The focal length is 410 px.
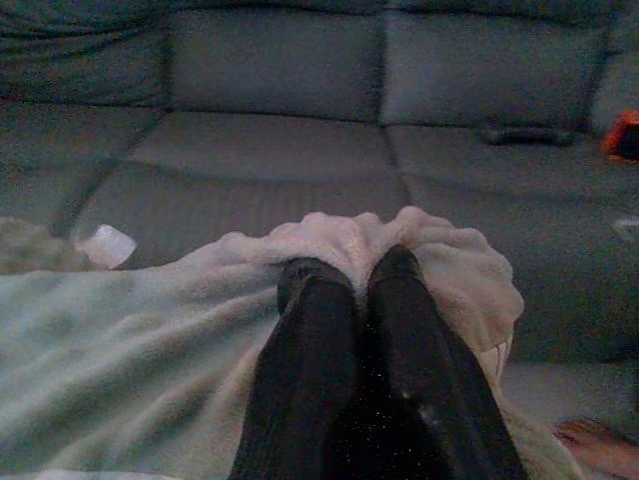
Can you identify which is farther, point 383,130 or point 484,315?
point 383,130

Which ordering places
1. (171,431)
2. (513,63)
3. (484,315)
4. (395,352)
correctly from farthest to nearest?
(513,63) → (484,315) → (171,431) → (395,352)

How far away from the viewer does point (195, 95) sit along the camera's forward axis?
0.943m

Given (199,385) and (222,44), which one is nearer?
(199,385)

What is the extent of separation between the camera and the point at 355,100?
3.116ft

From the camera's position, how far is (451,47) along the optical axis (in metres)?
0.912

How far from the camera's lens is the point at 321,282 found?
0.255 ft

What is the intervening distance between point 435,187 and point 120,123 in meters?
0.670

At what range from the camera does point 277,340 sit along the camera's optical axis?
68mm

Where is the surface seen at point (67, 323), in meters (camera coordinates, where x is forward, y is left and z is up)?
(0.127, 0.080, -0.028)

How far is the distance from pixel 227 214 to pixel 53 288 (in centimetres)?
48.4

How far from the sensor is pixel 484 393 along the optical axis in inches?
2.45

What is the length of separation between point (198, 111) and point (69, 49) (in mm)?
304

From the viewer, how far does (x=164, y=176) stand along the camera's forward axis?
2.276ft

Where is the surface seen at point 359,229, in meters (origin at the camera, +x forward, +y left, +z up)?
(0.105, -0.010, 0.001)

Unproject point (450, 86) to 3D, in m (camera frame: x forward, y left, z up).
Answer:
(0.924, -0.302, 0.343)

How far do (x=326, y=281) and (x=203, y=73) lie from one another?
0.977 meters

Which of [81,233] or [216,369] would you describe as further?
[81,233]

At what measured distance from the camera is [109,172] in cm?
69.5

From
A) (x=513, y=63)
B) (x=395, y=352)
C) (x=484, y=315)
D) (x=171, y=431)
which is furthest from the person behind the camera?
(x=513, y=63)

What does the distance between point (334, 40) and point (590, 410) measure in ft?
3.252

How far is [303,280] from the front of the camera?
0.271 feet

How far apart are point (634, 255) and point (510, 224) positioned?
0.182 meters
